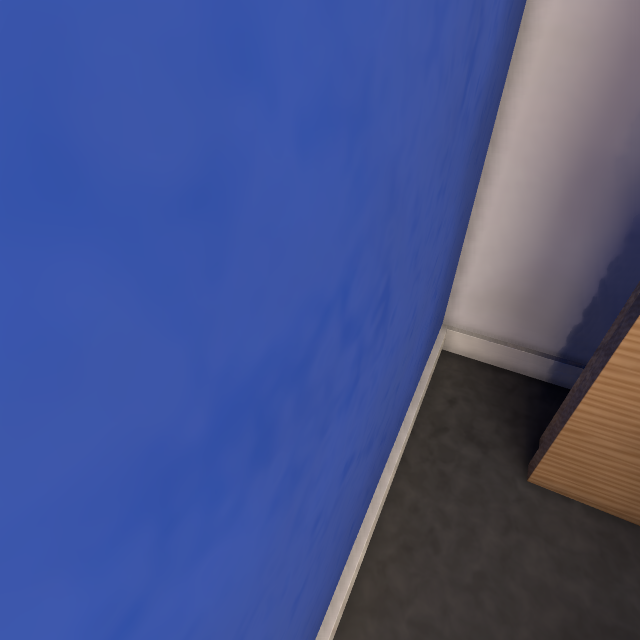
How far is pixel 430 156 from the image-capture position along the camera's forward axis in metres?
0.370

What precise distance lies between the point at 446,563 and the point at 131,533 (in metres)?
0.873

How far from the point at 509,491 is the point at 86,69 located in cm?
108.3

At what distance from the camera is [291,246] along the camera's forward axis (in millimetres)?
170

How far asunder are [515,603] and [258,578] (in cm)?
74.8

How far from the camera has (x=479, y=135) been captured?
67.7 centimetres

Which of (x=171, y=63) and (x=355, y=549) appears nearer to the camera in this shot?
(x=171, y=63)

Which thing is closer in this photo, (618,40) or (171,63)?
(171,63)

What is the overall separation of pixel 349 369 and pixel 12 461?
259 millimetres

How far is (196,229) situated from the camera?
11.3 cm

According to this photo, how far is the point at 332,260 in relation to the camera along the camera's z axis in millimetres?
218

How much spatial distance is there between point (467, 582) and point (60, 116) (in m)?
0.972

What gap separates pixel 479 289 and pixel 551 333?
0.233 m

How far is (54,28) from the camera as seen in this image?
0.068 meters

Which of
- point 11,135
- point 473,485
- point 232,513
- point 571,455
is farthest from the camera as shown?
point 473,485

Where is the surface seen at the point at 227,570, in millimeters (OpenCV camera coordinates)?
(-50, 135, 211)

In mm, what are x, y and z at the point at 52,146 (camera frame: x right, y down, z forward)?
(-50, -32, 73)

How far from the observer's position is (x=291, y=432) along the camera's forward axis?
0.240 m

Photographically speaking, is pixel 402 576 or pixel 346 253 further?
pixel 402 576

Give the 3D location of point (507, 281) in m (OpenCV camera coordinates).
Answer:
(0.514, -0.106, 1.071)

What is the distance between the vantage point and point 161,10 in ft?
0.277

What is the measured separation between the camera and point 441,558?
32.19 inches

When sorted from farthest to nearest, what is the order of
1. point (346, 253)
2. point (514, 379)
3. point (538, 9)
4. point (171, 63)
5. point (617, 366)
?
point (514, 379)
point (538, 9)
point (617, 366)
point (346, 253)
point (171, 63)
